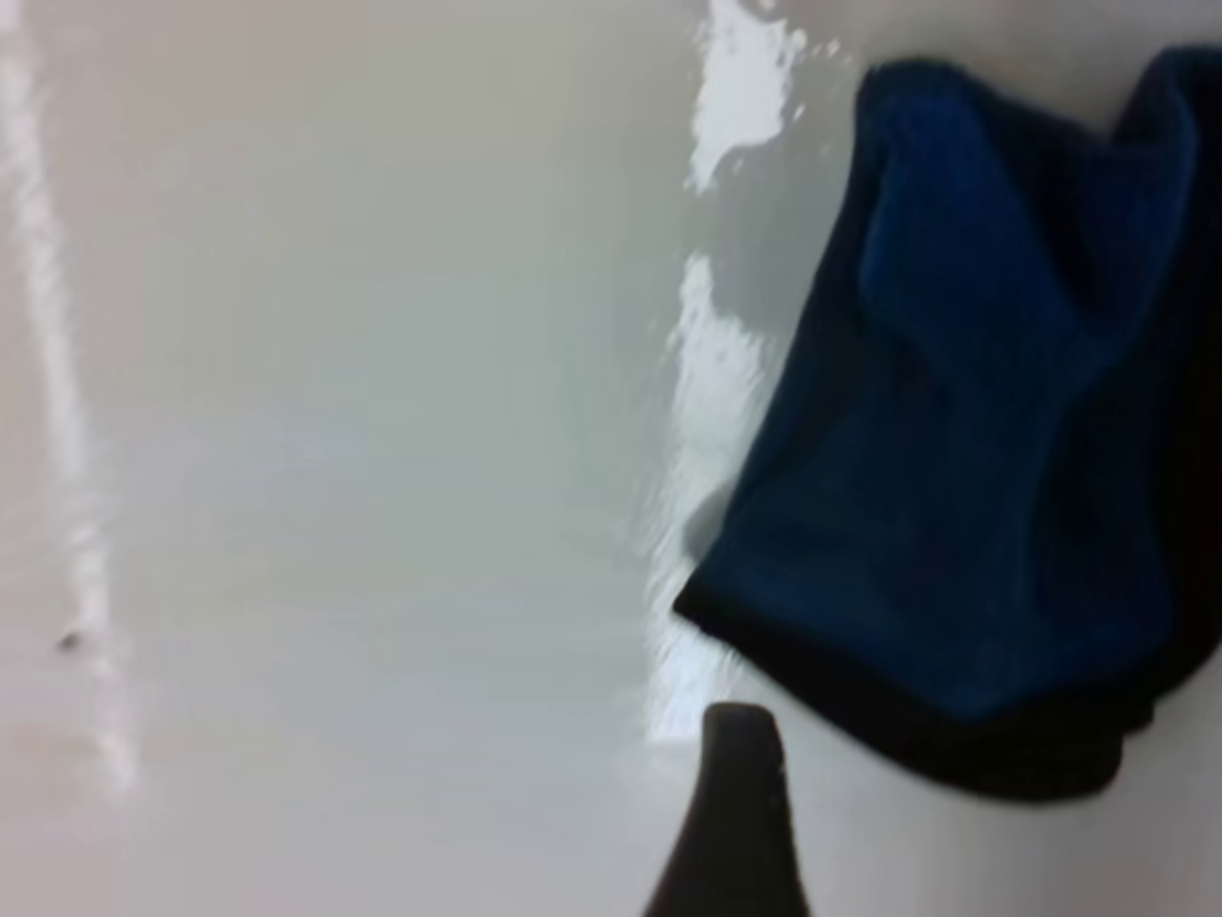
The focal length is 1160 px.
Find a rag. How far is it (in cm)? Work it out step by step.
Pixel: (993, 440)
Edge pixels: (948, 63), (948, 784)
Size in pixels = 784 − 63 = 721 px
Physical size ≈ 13.2 cm
Depth = focal length × physical size / size in pixels = 1160 × 13.2 / 721 = 21.2 cm
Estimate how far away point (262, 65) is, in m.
0.205
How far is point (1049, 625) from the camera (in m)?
0.208
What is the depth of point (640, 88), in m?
0.200
